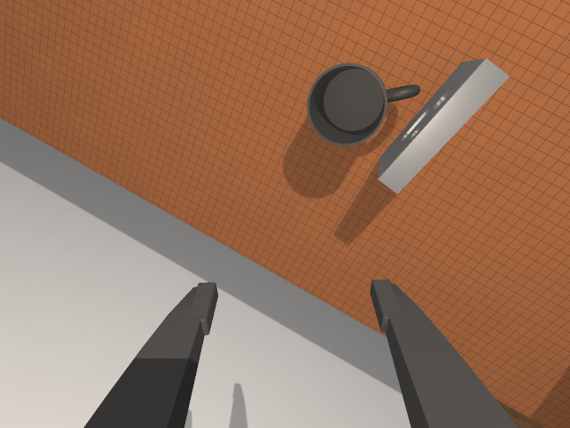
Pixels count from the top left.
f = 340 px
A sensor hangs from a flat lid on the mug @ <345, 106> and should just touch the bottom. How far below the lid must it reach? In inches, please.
3 in
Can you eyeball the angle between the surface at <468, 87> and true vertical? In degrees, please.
89°
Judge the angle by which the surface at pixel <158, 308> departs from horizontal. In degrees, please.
90°
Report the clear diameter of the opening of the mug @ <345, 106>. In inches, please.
3 in
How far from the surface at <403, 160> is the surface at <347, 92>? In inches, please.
5 in
